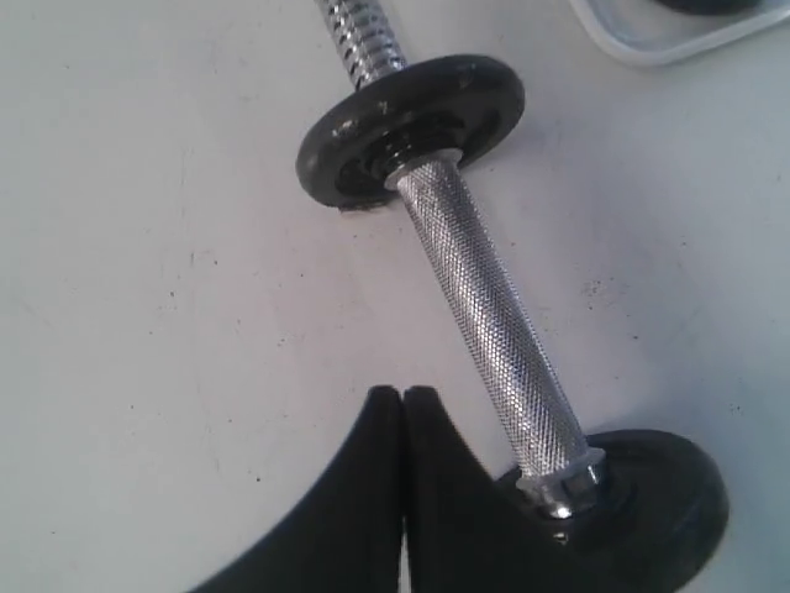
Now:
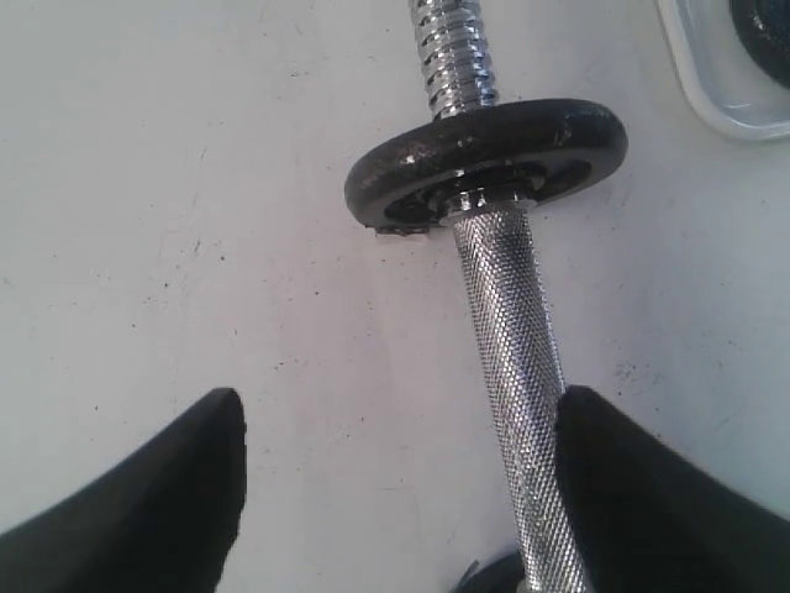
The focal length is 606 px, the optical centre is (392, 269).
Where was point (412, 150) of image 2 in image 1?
[338, 122]
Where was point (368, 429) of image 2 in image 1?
[370, 382]
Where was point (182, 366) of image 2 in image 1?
[198, 359]
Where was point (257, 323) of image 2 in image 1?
[255, 310]
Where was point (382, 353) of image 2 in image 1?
[369, 316]
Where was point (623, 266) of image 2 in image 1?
[568, 197]
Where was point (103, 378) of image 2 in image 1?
[133, 382]
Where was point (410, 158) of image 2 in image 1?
[337, 130]
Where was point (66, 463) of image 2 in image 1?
[115, 459]
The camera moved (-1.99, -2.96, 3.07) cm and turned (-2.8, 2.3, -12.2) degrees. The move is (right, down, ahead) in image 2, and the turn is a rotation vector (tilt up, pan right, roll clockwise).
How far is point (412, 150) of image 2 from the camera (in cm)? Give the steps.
Match in image 1: (338, 122)
Lens distortion: small
Corrected for the turn = (338, 122) rotated by (2.8, -2.3, 12.2) degrees = (349, 79)
Disparity in y = 79 - 150 = -71 px
Pixels from centre = 79 - 269 = -190 px
Depth = (focal length · move down - pixels from centre · move ahead) / disparity = (606 · (-2.96) - (-190) · 3.07) / (-71) = (-1793.76 - (-583.3)) / (-71) = -1210.46 / (-71) = 17.0 cm
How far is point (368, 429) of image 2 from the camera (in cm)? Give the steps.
Match in image 1: (370, 382)
Lens distortion: small
Corrected for the turn = (370, 382) rotated by (2.8, -2.3, 12.2) degrees = (326, 342)
Disparity in y = 342 - 429 = -87 px
Pixels from centre = 342 - 269 = 73 px
Depth = (focal length · move down - pixels from centre · move ahead) / disparity = (606 · (-2.96) - 73 · 3.07) / (-87) = (-1793.76 - 224.11) / (-87) = -2017.87 / (-87) = 23.2 cm
